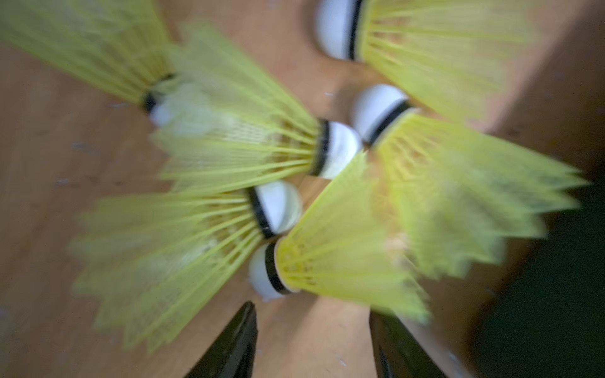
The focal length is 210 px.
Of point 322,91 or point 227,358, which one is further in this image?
point 322,91

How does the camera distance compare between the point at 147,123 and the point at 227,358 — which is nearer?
the point at 227,358

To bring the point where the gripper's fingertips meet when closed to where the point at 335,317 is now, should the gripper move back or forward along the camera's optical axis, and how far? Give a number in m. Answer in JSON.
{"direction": "forward", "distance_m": 0.033}

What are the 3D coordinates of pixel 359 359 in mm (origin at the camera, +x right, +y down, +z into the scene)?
(32, 98, 131)

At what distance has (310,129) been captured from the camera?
99 mm

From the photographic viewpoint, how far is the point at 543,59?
116 millimetres

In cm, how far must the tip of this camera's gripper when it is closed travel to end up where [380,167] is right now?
7.4

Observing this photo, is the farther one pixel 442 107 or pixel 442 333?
pixel 442 333

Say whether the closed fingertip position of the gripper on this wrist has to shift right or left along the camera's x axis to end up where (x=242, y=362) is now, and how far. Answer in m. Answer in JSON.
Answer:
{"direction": "left", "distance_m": 0.025}

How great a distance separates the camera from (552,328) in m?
0.113

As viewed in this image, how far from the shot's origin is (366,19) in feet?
0.314

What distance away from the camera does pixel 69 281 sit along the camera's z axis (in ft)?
0.410

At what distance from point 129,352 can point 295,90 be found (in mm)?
177

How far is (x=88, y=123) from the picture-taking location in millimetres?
117

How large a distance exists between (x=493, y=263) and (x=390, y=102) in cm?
11.0

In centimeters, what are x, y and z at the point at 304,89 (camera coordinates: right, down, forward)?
(-0.2, -5.2, 11.6)

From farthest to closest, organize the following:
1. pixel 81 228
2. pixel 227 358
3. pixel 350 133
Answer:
pixel 81 228 → pixel 350 133 → pixel 227 358

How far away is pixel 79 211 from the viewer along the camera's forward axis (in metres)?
0.121

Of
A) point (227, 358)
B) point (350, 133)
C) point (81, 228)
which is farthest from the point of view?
point (81, 228)

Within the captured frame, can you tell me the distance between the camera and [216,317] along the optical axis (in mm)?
127

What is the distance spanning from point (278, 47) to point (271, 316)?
0.145 metres

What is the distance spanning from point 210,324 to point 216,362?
74 mm

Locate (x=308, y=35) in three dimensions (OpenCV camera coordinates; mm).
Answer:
(1, -78, 113)

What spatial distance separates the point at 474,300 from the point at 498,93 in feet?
0.372

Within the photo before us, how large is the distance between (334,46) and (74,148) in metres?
0.151

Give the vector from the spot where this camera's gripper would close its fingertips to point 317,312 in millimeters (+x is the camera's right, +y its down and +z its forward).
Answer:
(6, 19, 33)

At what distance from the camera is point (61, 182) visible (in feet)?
0.394
